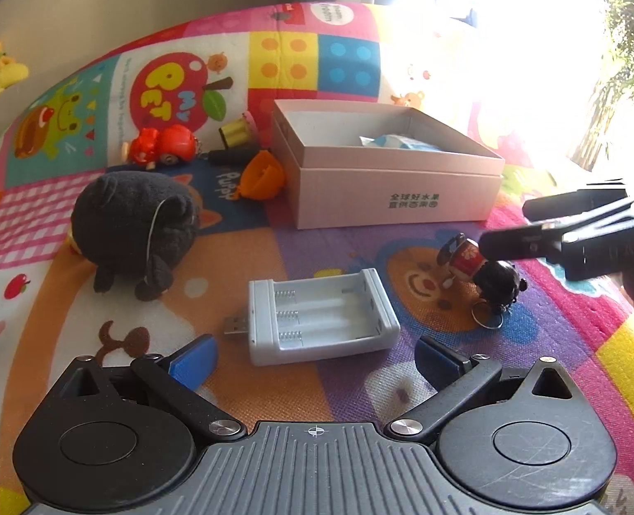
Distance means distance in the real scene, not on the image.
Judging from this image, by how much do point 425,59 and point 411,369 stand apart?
0.498 meters

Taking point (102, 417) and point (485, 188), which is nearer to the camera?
point (102, 417)

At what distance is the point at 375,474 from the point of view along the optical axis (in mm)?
48

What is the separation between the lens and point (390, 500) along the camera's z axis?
4.0cm

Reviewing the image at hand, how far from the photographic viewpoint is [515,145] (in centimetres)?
54.2

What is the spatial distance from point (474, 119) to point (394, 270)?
465mm

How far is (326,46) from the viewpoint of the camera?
380mm

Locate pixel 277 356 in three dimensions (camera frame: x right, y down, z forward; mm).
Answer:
(-19, 48, 144)

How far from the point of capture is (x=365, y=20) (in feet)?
1.283

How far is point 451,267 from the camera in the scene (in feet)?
0.662

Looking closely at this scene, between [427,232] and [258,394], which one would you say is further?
[427,232]

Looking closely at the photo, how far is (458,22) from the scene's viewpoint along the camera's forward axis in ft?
1.464

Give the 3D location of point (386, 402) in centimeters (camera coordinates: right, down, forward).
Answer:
(3.4, 7.1, 13.7)

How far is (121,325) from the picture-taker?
6.23 inches

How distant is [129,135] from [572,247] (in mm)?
464

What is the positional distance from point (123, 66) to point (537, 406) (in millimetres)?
527

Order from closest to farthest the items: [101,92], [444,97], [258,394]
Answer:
[258,394] < [101,92] < [444,97]

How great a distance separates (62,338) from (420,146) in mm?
358

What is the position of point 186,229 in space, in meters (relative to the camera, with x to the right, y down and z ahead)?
(-0.081, -0.017, 0.180)

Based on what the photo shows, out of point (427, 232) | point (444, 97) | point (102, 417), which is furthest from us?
point (444, 97)

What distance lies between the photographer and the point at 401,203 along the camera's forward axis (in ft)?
0.812

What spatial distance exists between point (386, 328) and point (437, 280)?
0.083 m

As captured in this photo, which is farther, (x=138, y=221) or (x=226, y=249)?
(x=226, y=249)
